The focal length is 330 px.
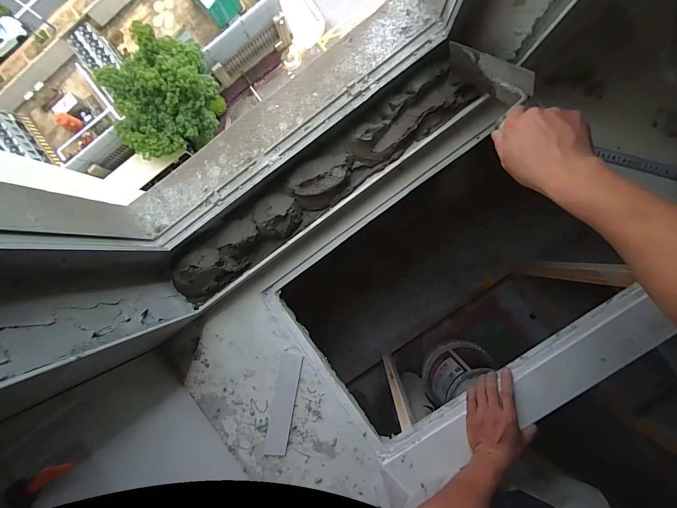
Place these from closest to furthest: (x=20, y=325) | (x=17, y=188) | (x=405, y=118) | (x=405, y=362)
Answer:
(x=20, y=325) < (x=17, y=188) < (x=405, y=118) < (x=405, y=362)

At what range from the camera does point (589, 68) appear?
2.150 ft

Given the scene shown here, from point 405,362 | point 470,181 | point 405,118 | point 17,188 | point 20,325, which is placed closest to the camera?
point 20,325

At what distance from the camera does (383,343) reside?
154.0 cm

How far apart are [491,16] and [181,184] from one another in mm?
669

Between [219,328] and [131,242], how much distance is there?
25.4 centimetres

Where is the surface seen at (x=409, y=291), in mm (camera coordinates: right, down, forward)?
(325, 175, 1534)

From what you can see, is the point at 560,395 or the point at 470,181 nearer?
the point at 560,395

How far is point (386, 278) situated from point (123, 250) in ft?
3.683

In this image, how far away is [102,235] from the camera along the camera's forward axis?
582 mm

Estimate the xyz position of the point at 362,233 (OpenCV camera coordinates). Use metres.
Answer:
(0.102, -0.085, 1.422)

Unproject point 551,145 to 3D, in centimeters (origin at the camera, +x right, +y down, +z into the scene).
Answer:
(26.2, -13.3, 42.4)

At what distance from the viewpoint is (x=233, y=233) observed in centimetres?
68.7

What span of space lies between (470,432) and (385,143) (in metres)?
0.615

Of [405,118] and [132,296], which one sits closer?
[132,296]

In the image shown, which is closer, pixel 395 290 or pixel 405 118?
pixel 405 118

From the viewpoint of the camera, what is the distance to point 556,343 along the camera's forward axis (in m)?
0.704

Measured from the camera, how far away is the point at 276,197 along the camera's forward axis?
670mm

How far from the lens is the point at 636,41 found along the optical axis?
2.104 feet

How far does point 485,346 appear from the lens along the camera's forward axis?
4.941ft

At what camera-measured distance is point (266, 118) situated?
0.726 meters

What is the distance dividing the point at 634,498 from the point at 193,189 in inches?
86.57

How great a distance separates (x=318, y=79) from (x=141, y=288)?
0.553 meters
